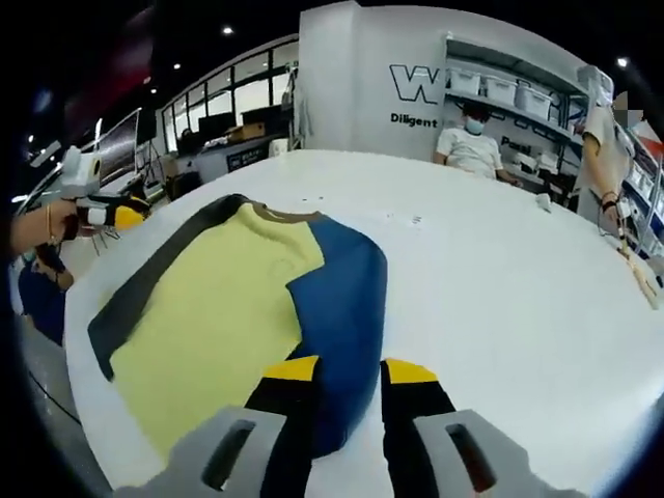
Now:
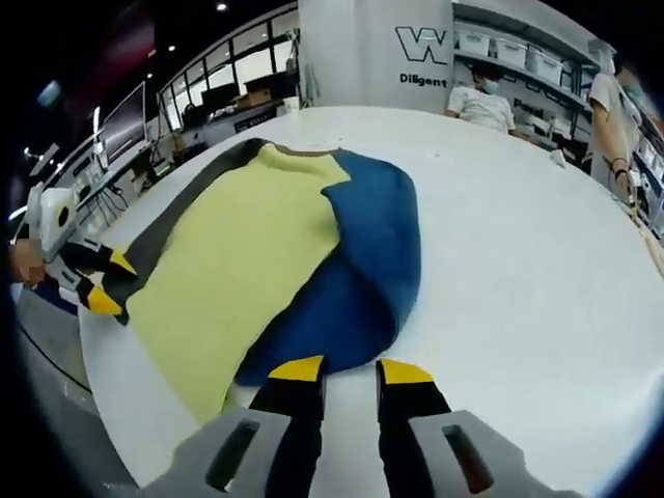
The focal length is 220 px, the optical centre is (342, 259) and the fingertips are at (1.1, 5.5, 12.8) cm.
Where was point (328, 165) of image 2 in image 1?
[302, 236]
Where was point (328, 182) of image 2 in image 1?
[299, 261]
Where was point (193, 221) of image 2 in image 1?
[172, 281]
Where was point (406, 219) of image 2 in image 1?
[370, 312]
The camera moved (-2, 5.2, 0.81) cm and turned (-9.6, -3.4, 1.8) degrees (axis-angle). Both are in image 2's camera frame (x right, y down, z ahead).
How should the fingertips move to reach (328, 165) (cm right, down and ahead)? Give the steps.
Match in image 1: (302, 236)
Lens distortion: too large to triangulate
Estimated depth ≈ 31.0 cm
Right of the camera ≈ -2.1 cm
Down from the camera ≈ -14.2 cm
From the fingertips = (right, down, depth) - fingertips = (-2.1, -14.2, 31.0) - (1.1, 5.5, 12.8) = (-3.2, -19.7, 18.2) cm
Would closing now pinch that exact spot? no
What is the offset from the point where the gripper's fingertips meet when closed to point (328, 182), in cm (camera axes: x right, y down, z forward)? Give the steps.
Match in image 1: (299, 261)
Lens distortion: too large to triangulate
Estimated depth ≈ 28.6 cm
Right of the camera ≈ -1.9 cm
Down from the camera ≈ -10.5 cm
From the fingertips = (right, down, depth) - fingertips = (-1.9, -10.5, 28.6) - (1.1, 5.5, 12.8) = (-3.0, -16.0, 15.8) cm
Would closing now pinch that exact spot? no
